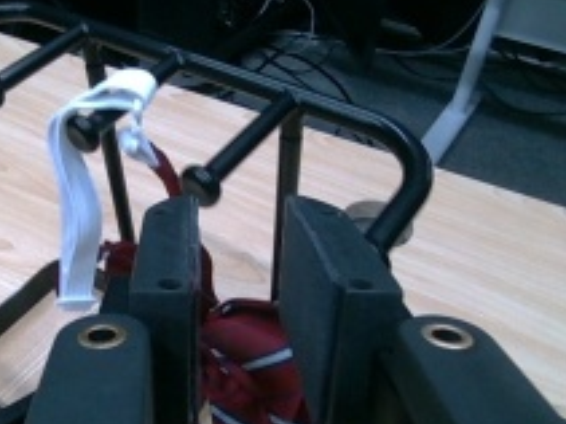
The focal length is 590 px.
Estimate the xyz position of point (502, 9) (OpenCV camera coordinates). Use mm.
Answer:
(521, -489, 1515)

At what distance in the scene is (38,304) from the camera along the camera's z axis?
0.331 metres

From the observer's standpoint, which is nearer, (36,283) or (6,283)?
(36,283)

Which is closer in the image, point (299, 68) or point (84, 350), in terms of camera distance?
point (84, 350)

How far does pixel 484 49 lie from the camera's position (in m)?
1.572

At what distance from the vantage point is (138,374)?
0.062 metres

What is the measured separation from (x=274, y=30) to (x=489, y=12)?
0.696 meters

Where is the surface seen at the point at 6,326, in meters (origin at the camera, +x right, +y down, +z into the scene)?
(-0.159, 0.066, 0.315)

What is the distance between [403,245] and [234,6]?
1542 millimetres

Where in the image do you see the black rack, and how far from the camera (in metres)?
(355, 127), 0.181 metres

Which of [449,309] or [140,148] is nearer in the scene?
[140,148]

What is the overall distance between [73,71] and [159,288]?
0.542m

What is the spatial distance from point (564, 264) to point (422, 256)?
0.091 metres

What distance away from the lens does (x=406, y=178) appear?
157 millimetres

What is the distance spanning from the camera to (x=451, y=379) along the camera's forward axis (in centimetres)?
6.5

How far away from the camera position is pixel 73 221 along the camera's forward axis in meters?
0.188

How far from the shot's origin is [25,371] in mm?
298

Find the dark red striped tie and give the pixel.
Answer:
(248, 409)

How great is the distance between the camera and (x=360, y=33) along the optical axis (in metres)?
1.676
